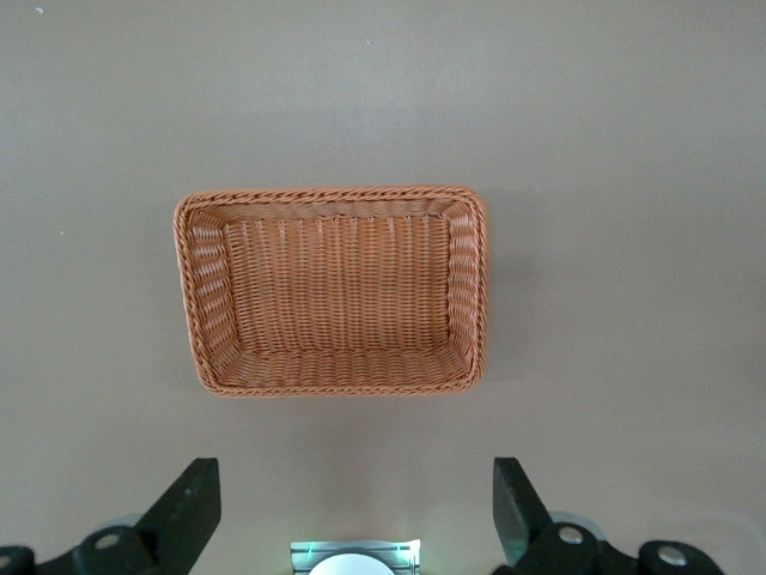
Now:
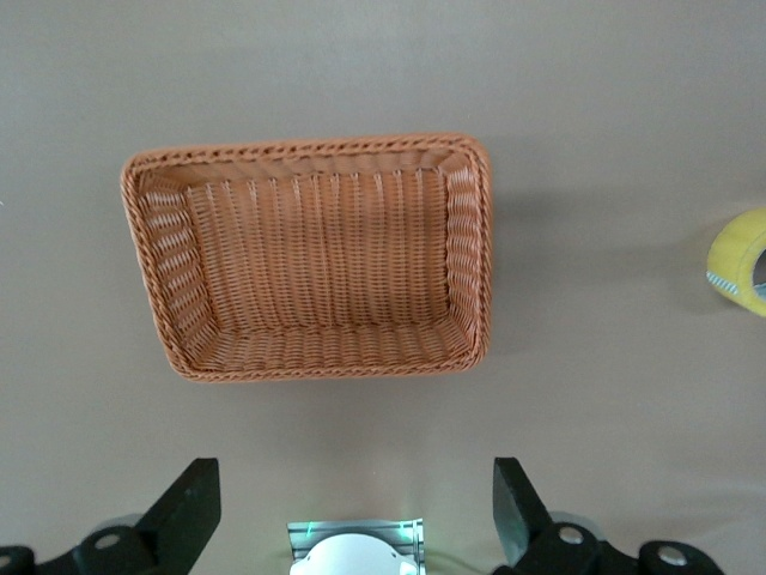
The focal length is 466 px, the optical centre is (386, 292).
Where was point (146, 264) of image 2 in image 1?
[188, 287]
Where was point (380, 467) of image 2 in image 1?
[381, 487]
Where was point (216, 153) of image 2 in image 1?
[256, 196]
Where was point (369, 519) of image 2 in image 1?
[368, 540]
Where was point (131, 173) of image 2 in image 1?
[183, 209]
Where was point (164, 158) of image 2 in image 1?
[212, 199]
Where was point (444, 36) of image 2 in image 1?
[450, 108]
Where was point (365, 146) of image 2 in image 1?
[383, 194]
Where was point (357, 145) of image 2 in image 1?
[376, 193]
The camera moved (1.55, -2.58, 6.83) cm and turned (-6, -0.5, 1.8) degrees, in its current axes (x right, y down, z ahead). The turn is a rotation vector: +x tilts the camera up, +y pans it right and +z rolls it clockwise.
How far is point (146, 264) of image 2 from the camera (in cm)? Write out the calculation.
Match in image 1: (188, 287)
Lens distortion: small
Corrected for the turn = (188, 287) rotated by (6, 0.5, -1.8) degrees = (191, 244)
Parallax in x = 191 - 146 = 45 px
Pixels from centre = 191 - 386 = -195 px
Depth = (focal length · move right - pixels from centre · move ahead) / parallax = (466 · 1.55 - (-195) · 6.83) / 45 = (722.3 - (-1331.85)) / 45 = 2054.15 / 45 = 45.6 cm
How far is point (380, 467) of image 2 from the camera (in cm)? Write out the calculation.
Match in image 1: (381, 487)
Lens distortion: small
Corrected for the turn = (381, 487) rotated by (6, 0.5, -1.8) degrees = (390, 432)
Parallax in y = 432 - 467 = -35 px
Pixels from centre = 432 - 292 = 140 px
Depth = (focal length · move down - pixels from centre · move ahead) / parallax = (466 · (-2.58) - 140 · 6.83) / (-35) = (-1202.28 - 956.2) / (-35) = -2158.48 / (-35) = 61.7 cm
